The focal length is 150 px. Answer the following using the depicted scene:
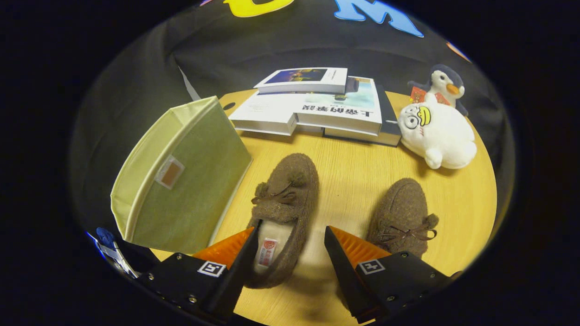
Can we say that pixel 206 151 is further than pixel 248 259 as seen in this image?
Yes

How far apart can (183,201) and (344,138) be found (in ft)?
1.080

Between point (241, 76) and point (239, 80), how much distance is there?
29mm

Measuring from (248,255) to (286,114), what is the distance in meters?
0.273

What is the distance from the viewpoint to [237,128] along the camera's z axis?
348mm

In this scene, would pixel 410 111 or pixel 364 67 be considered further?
pixel 364 67

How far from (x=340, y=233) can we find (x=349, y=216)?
0.358 ft

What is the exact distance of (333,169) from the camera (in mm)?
273

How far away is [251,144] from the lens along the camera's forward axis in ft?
1.191

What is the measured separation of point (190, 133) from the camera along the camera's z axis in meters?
0.167

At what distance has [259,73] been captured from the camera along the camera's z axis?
0.578 meters

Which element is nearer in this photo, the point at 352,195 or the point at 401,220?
the point at 401,220

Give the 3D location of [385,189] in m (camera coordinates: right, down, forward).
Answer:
(0.166, 0.052, 0.224)

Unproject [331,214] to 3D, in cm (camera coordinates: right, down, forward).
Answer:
(6.5, 9.4, 22.1)

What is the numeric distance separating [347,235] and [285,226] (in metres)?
0.068

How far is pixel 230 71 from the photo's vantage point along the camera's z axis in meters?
0.588

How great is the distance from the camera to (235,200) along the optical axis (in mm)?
274

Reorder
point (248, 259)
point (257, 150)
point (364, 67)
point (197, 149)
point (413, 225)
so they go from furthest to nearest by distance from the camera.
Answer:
point (364, 67) → point (257, 150) → point (197, 149) → point (413, 225) → point (248, 259)

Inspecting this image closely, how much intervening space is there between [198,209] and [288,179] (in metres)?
0.155

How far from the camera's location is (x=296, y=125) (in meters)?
0.311

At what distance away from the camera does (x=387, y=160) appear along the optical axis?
25.8 cm

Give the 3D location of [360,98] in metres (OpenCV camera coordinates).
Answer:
(0.153, -0.166, 0.281)

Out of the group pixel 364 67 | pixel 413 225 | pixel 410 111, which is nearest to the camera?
pixel 413 225
